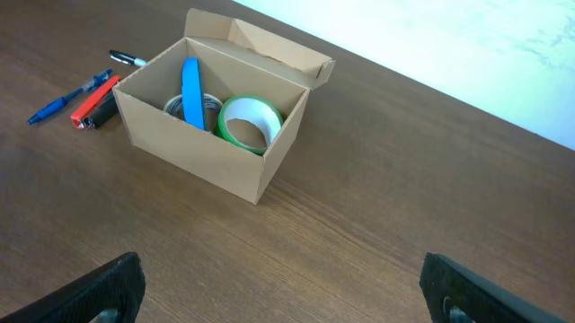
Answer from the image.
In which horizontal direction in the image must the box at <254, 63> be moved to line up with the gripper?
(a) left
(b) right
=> b
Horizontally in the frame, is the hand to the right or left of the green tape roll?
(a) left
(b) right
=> b
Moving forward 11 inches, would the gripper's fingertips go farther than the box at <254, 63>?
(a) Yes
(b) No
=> b
